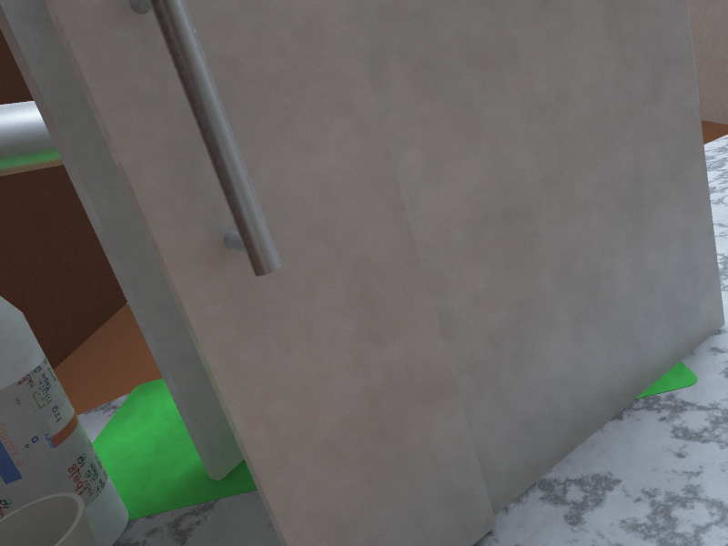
What's nearer the camera in this picture, point (216, 405) or point (555, 385)?
point (555, 385)

What's nearer the camera in this picture, point (323, 260) or point (637, 285)?
point (323, 260)

Now determine: point (697, 193) or point (533, 178), which is farther from the camera?
point (697, 193)

